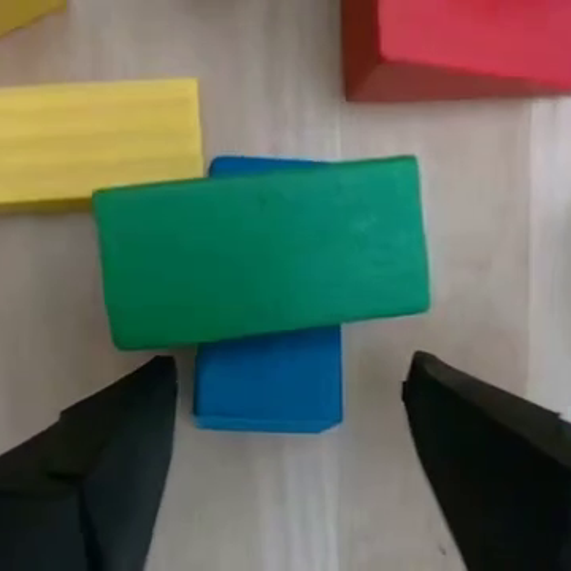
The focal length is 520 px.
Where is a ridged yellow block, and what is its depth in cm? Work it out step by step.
Pixel: (22, 143)
Edge pixels: (21, 86), (26, 208)
Size in the image = √((26 − 21)² + (208 − 86)²) = 122 px
True size ≈ 2.5 cm
Depth = focal length × true size / size in the image = 520 × 2.5 / 122 = 10.7 cm
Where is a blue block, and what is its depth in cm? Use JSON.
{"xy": [270, 378], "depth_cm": 10.1}
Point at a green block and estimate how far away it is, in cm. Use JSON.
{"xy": [260, 251], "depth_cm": 9.4}
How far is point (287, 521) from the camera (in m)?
0.125
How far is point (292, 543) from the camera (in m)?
0.125
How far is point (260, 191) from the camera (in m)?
0.093
